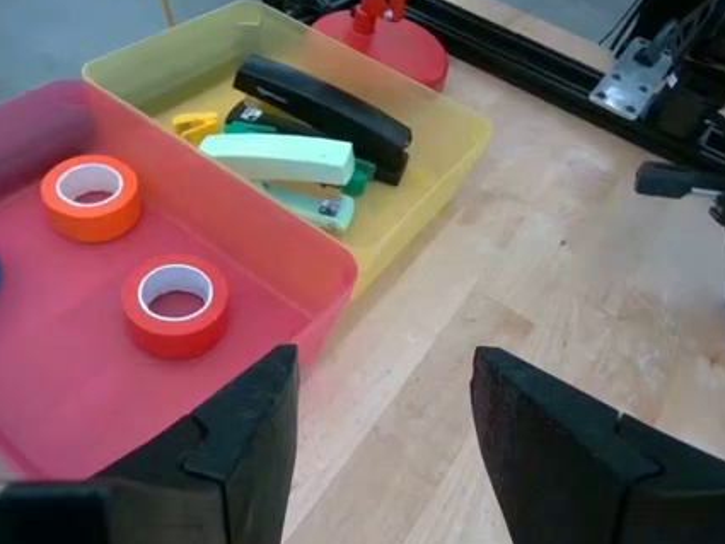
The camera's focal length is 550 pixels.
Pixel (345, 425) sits 0.318 meters from the camera.
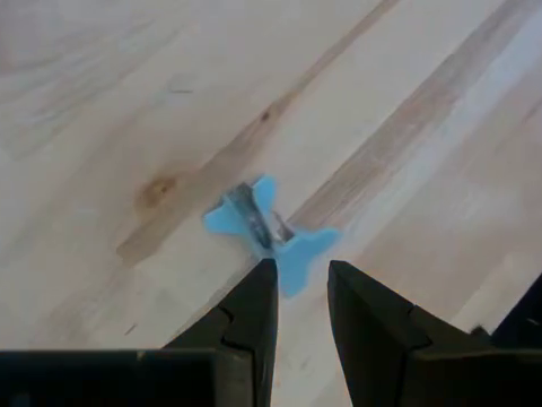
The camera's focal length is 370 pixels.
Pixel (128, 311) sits 0.158 meters from the camera.
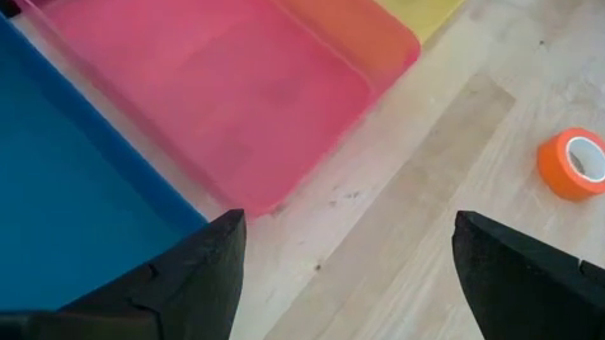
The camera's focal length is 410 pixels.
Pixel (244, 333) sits 0.270 meters from the camera.
